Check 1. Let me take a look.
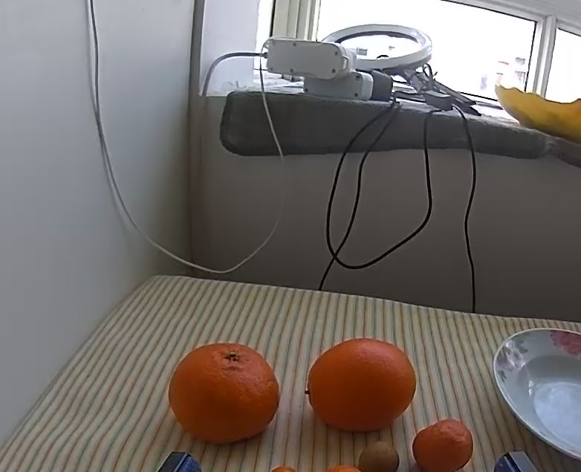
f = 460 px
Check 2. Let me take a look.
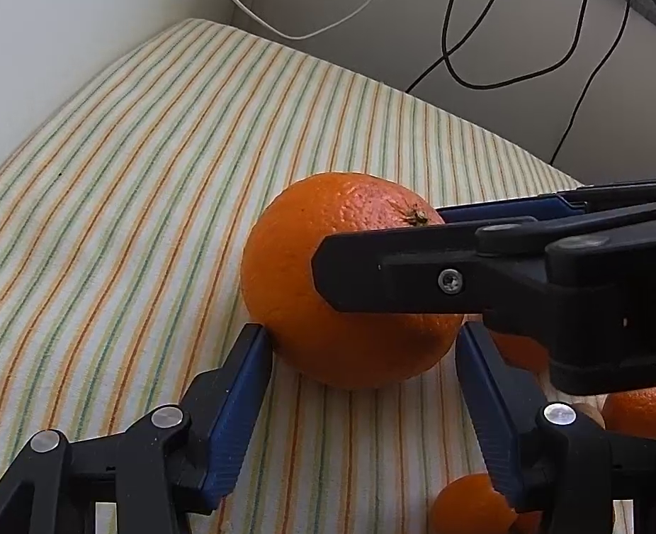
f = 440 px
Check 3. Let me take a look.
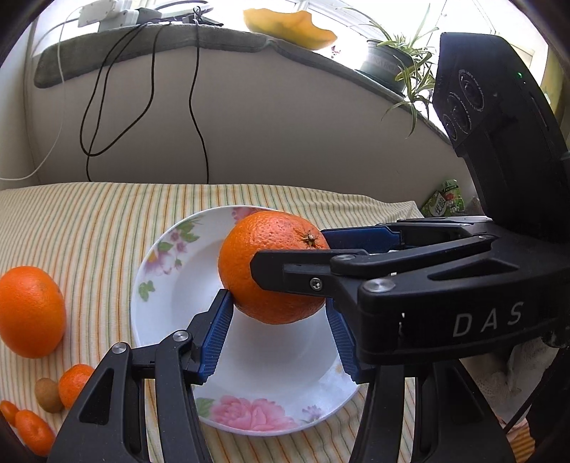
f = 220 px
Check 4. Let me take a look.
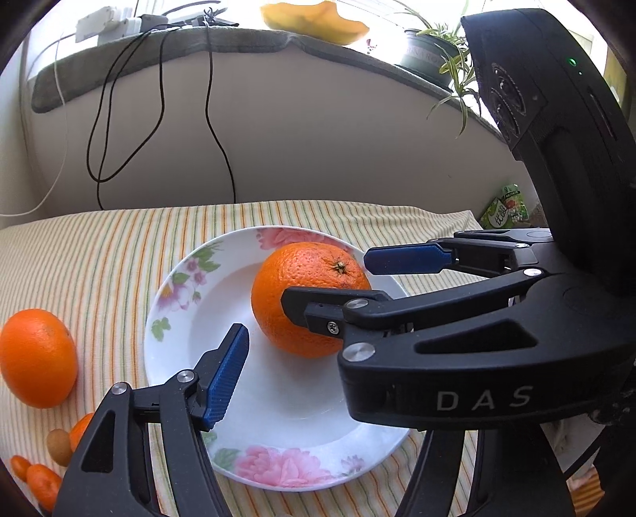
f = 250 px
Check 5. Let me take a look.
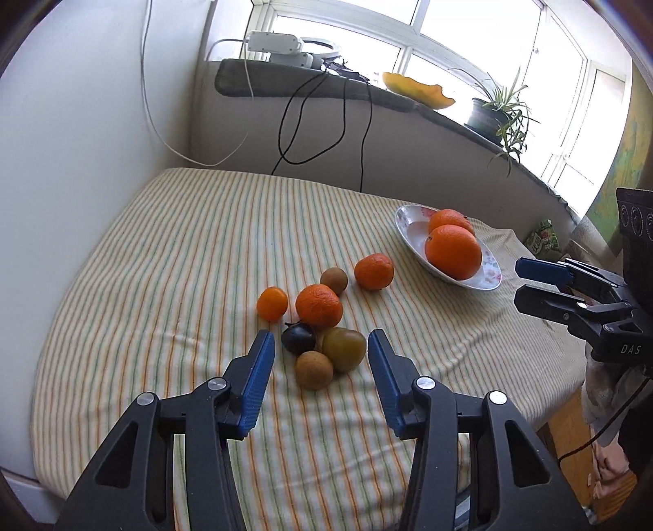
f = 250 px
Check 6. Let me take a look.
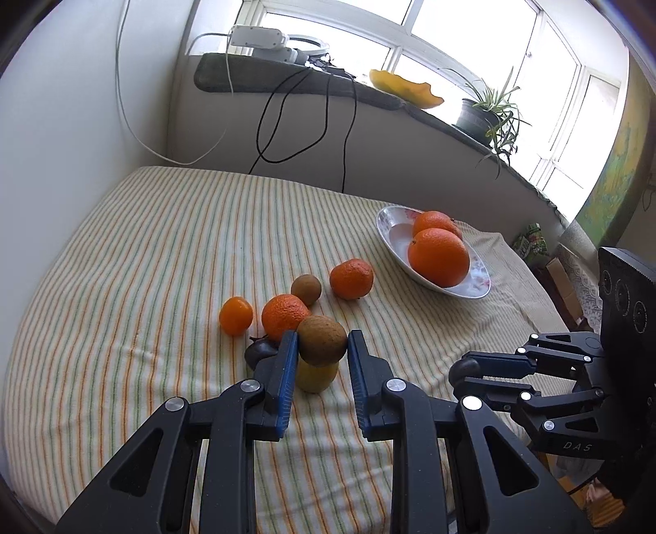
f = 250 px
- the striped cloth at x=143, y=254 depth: 0.191 m
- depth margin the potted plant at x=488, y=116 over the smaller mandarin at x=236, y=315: 0.286 m
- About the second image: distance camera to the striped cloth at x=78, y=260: 0.139 m
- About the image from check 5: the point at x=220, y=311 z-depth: 0.184 m
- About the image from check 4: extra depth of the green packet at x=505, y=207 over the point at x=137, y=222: 0.384 m
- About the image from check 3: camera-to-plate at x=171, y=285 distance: 0.136 m
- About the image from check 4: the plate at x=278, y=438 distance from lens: 0.108 m
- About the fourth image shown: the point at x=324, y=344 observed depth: 0.126 m
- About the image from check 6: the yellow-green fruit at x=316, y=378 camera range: 0.143 m
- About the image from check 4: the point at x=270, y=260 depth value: 0.139 m
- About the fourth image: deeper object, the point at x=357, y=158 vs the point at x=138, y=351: the point at x=357, y=158
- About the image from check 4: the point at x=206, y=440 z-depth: 0.088 m
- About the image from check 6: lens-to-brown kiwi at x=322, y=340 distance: 0.114 m
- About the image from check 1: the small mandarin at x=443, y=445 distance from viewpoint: 0.241 m
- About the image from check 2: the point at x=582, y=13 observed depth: 0.319 m
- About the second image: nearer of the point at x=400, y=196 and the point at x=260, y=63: the point at x=400, y=196
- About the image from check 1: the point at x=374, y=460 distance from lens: 0.247 m
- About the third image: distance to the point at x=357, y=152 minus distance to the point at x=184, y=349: 0.383 m
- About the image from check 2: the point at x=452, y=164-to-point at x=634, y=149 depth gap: 0.169 m
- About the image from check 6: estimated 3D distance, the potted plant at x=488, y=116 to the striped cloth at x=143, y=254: 0.746 m
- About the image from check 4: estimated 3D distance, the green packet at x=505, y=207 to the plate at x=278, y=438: 0.826 m
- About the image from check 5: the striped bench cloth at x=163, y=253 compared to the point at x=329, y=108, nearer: the striped bench cloth at x=163, y=253
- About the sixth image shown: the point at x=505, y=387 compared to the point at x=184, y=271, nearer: the point at x=505, y=387
